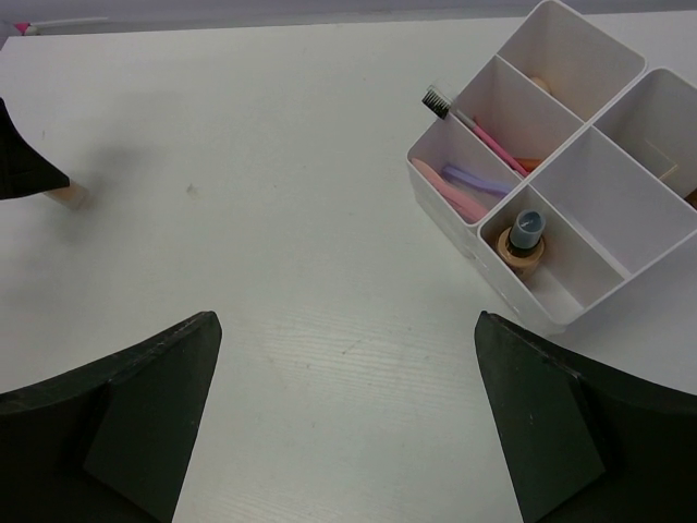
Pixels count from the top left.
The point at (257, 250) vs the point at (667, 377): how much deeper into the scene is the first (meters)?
0.130 meters.
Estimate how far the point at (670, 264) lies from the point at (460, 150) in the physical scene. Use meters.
0.197 meters.
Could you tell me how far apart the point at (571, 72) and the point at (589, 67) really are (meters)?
0.020 meters.
